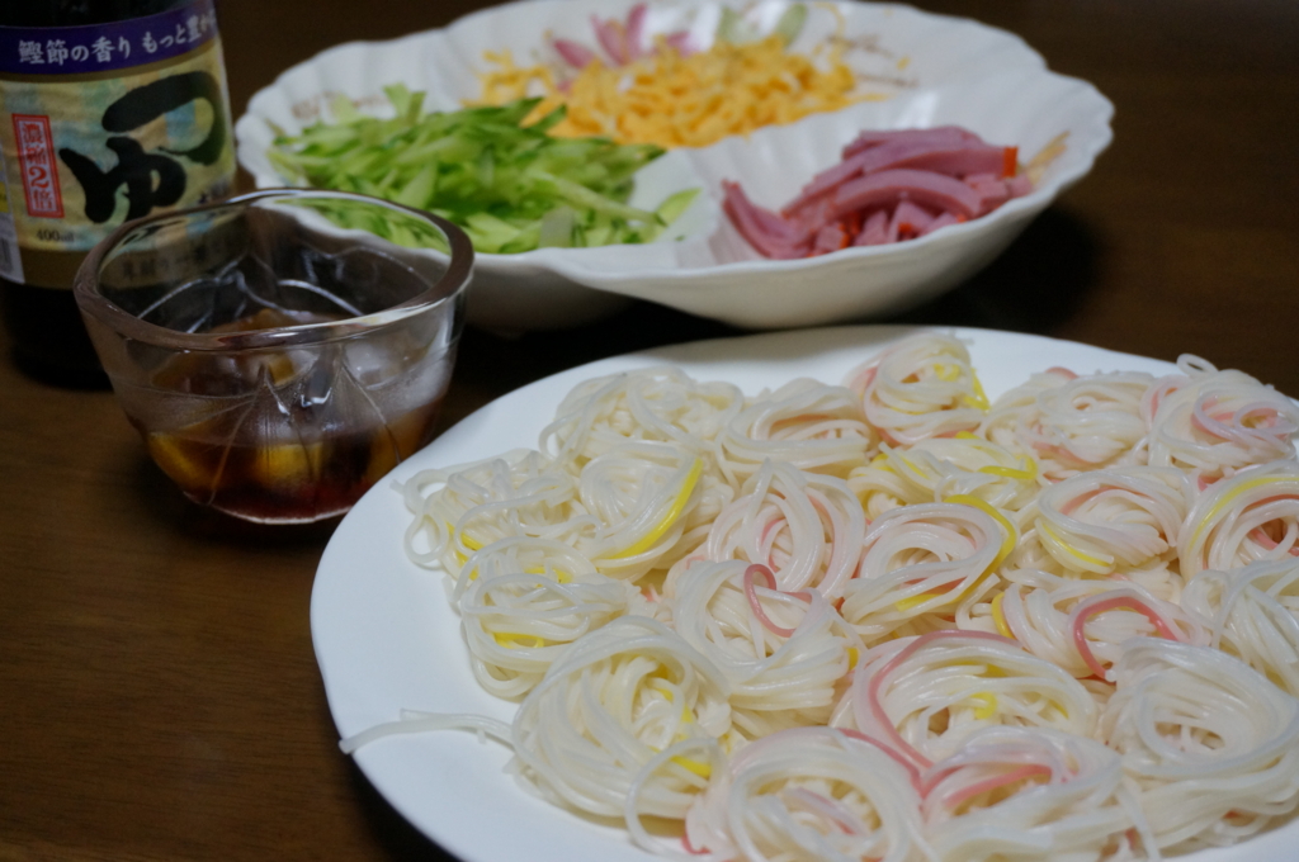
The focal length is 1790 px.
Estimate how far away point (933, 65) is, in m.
0.725
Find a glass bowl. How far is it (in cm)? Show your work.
Pixel: (280, 341)
Opposite edges: (98, 354), (461, 330)
Span in the image = sqrt((461 - 98)^2 + (354 - 330)^2) = 364 px
Actual span ≈ 9.9 cm
Distance from the camera = focal length * actual span / span in the image = 1790 * 9.9 / 364 = 48.7 cm
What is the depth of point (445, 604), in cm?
44.2
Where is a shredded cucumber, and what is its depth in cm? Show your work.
Pixel: (482, 174)
Opposite edges: (275, 140), (685, 205)
Span in the image = sqrt((685 - 275)^2 + (205 - 140)^2) = 415 px
Actual span ≈ 13.9 cm
Distance from the camera = focal length * actual span / span in the image = 1790 * 13.9 / 415 = 60.0 cm
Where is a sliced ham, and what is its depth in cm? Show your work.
Pixel: (883, 194)
Opposite edges: (738, 227), (1016, 160)
Span in the image = sqrt((1016 - 738)^2 + (227 - 160)^2) = 286 px
Actual span ≈ 9.4 cm
Distance from the camera = focal length * actual span / span in the image = 1790 * 9.4 / 286 = 58.8 cm
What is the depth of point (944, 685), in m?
0.410
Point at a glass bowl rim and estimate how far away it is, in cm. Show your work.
Pixel: (272, 335)
Opposite edges: (76, 301), (471, 273)
Span in the image = sqrt((471 - 76)^2 + (301 - 273)^2) = 396 px
Actual span ≈ 10.2 cm
Distance from the camera = focal length * actual span / span in the image = 1790 * 10.2 / 396 = 46.1 cm
